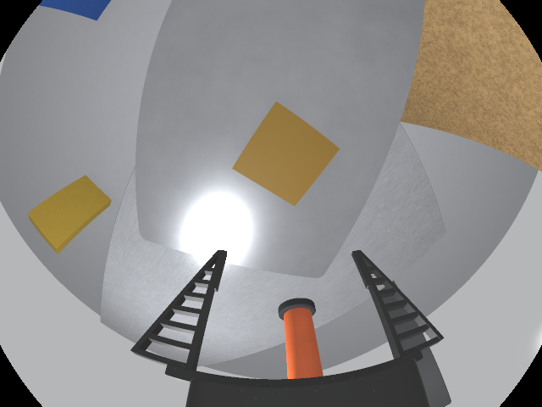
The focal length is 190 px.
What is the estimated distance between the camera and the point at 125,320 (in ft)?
1.66

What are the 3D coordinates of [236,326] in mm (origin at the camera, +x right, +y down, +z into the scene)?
(-98, 352, 459)

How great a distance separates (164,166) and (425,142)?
1515mm

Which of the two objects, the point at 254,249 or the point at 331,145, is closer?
the point at 331,145

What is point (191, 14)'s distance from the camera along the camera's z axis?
5.84 inches

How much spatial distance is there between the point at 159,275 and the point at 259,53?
1.496ft

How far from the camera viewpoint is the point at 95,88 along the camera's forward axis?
73.4 centimetres

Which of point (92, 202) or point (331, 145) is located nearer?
point (331, 145)

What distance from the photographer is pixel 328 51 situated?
0.601 ft

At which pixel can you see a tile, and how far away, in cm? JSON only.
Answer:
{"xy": [285, 154], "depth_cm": 24.6}

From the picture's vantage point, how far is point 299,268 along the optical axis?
0.35 meters

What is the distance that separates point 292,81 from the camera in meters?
0.20

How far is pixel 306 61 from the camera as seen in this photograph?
19.1 centimetres

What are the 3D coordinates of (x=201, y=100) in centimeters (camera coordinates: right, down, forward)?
(-8.9, -13.3, 21.0)

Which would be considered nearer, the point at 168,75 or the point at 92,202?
the point at 168,75

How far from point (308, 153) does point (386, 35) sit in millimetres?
229

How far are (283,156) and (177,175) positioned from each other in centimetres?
15.6

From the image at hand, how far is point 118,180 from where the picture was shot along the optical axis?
105.9 cm
